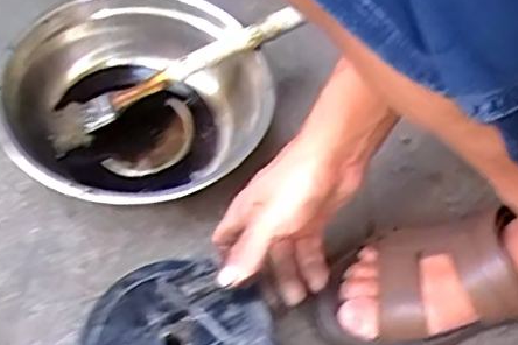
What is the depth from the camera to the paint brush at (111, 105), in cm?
63.1
